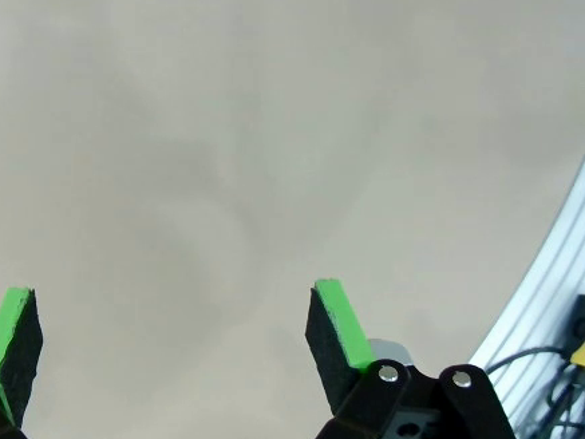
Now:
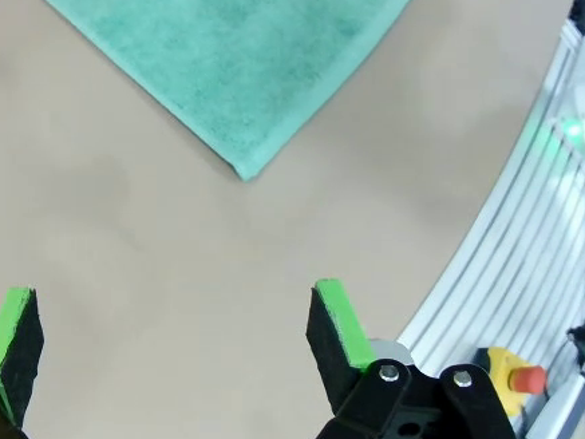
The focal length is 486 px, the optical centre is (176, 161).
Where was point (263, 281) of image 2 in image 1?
[330, 277]
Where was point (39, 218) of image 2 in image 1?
[44, 233]
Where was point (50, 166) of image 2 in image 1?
[46, 167]
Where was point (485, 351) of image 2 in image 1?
out of view
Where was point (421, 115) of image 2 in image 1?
[512, 35]
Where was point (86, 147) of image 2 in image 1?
[86, 137]
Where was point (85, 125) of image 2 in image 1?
[80, 108]
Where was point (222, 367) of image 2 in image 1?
[287, 382]
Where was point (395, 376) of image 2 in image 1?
on the gripper
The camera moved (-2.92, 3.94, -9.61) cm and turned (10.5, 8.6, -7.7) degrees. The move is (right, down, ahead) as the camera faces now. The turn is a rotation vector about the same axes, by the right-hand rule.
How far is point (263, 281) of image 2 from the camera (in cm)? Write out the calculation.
Same point in image 1: (330, 277)
Lens distortion: too large to triangulate
Depth by eye ≈ 38.0 cm
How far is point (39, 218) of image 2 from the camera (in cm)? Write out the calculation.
Same point in image 1: (44, 233)
Lens distortion: small
With the camera's turn undone = (44, 233) rotated by (-10.5, -8.6, 7.7) degrees = (-62, 309)
Parallax in x = -62 - 39 = -101 px
Pixels from centre = -62 - 176 = -238 px
Depth = (focal length · move right - pixels from centre · move ahead) / parallax = (486 · (-2.92) - (-238) · (-9.61)) / (-101) = (-1419.12 - 2287.18) / (-101) = -3706.3 / (-101) = 36.7 cm
